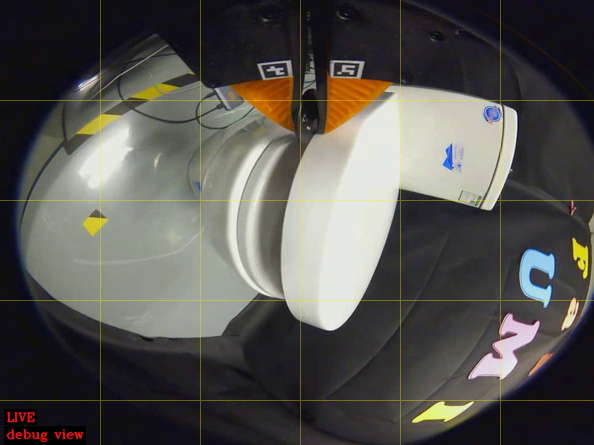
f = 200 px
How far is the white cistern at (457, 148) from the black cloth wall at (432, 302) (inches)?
24.0 in

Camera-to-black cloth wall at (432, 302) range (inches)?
22.3 in

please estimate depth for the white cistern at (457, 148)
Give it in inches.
11.8 in

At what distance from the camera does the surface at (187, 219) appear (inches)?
15.5 in

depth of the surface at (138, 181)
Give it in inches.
11.0 in

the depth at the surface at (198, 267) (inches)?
19.3 in

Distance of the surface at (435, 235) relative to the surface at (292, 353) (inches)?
32.0 in

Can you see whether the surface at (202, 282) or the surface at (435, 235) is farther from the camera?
the surface at (435, 235)

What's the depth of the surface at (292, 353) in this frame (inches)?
24.8 in

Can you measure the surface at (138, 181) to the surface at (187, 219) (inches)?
5.8 in

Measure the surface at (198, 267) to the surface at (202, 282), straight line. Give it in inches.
2.4 in

